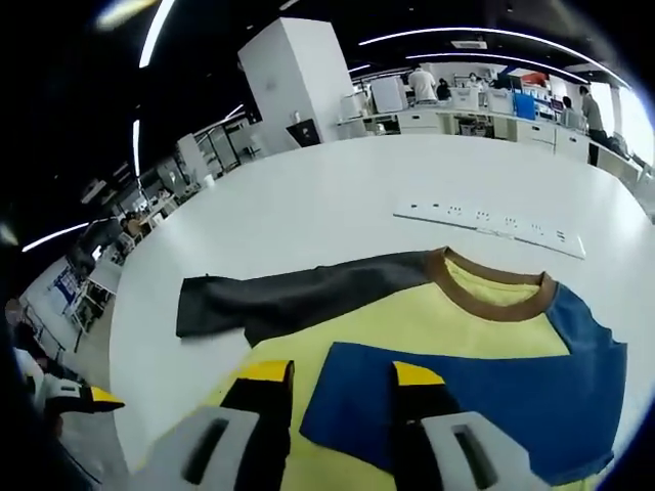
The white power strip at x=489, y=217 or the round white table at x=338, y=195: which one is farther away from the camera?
the round white table
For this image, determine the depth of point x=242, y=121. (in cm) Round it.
~454 cm
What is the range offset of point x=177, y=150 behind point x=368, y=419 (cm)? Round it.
~405 cm
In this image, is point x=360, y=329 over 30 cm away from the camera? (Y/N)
N
